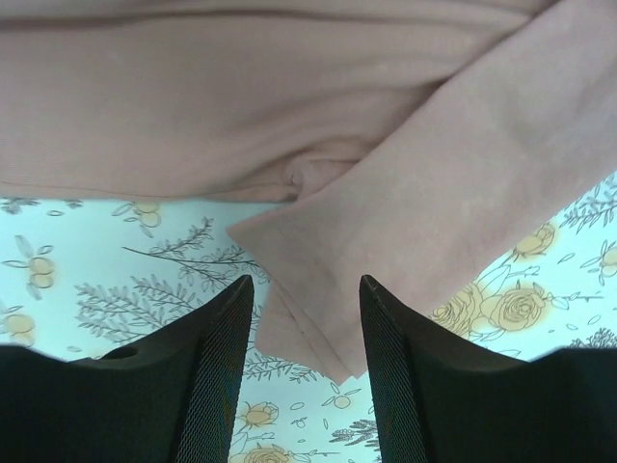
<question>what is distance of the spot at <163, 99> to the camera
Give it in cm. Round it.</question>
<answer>15 cm</answer>
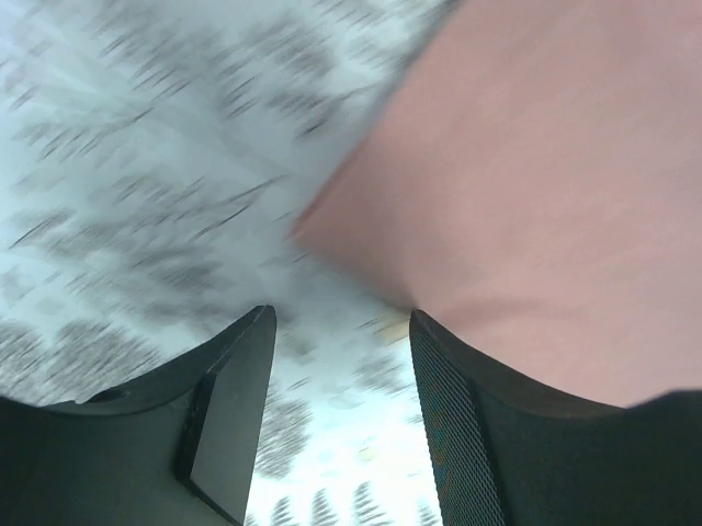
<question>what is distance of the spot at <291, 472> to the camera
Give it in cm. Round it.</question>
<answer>19 cm</answer>
